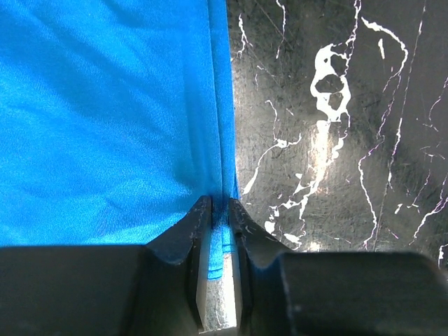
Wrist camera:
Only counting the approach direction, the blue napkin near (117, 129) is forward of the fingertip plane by 2.5 centimeters.
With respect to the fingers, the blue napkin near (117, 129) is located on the left.
